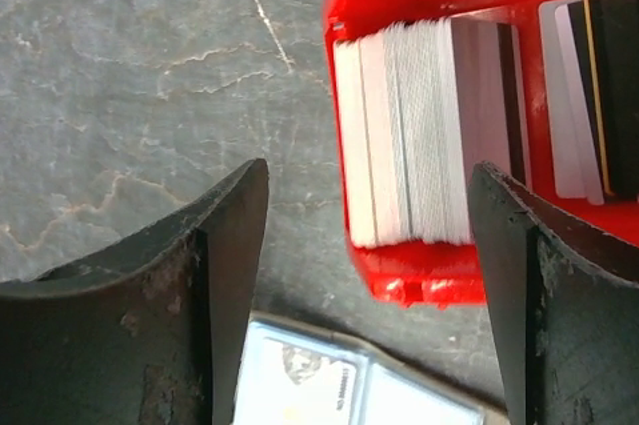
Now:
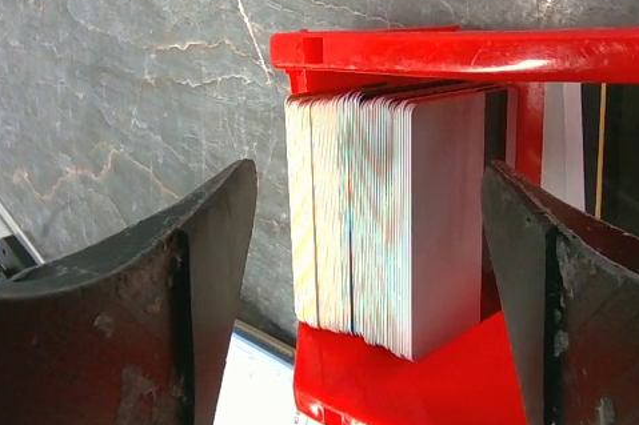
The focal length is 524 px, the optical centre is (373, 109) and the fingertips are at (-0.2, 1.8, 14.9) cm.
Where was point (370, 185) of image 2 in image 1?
[418, 93]
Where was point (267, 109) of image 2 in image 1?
[289, 97]
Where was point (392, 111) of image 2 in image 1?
[434, 26]
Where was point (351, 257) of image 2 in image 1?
[405, 159]
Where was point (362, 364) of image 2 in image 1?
[424, 258]
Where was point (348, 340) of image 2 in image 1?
[407, 246]
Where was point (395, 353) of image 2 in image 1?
[454, 242]
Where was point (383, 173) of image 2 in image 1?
[430, 80]
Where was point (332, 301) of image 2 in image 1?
[389, 210]
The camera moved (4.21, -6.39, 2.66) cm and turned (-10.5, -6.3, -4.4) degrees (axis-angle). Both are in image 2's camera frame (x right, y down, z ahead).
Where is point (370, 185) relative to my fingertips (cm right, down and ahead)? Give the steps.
Same point in image 1: (418, 93)
Lens distortion: small
With the camera's turn undone = (418, 93) rotated by (10.5, 6.3, 4.4) degrees = (484, 0)
Shift in y = 0 - 185 = -185 px
Pixels from centre = 0 - 109 = -109 px
Depth = (focal length * move down - pixels from centre * move ahead) / shift = (524 * (-6.39) - (-109) * 2.66) / (-185) = (-3348.36 - (-289.94)) / (-185) = -3058.42 / (-185) = 16.5 cm
Right of the camera = (x - centre x) * depth / focal length = (370 - 373) * 16.5 / 524 = -0.1 cm
Down from the camera = (y - centre y) * depth / focal length = (185 - 109) * 16.5 / 524 = 2.4 cm
From the fingertips = (right, down, depth) - fingertips = (-0.1, 2.4, 16.5) - (-0.2, 1.8, 14.9) = (0.1, 0.6, 1.6) cm
Is that point where the fingertips would close? maybe
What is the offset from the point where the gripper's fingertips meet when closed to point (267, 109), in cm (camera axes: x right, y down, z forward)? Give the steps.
Same point in image 1: (289, 97)
Lens distortion: small
With the camera's turn undone = (289, 97) rotated by (10.5, 6.3, 4.4) degrees = (351, -4)
Shift in y = -4 - 109 = -113 px
Pixels from centre = -4 - 109 = -113 px
Depth = (focal length * move down - pixels from centre * move ahead) / shift = (524 * (-6.39) - (-113) * 2.66) / (-113) = (-3348.36 - (-300.58)) / (-113) = -3047.78 / (-113) = 27.0 cm
Right of the camera = (x - centre x) * depth / focal length = (267 - 373) * 27.0 / 524 = -5.5 cm
Down from the camera = (y - centre y) * depth / focal length = (109 - 109) * 27.0 / 524 = 0.0 cm
From the fingertips = (right, down, depth) - fingertips = (-5.5, 0.0, 27.0) - (-0.2, 1.8, 14.9) = (-5.3, -1.8, 12.1) cm
Is that point where the fingertips would close? no
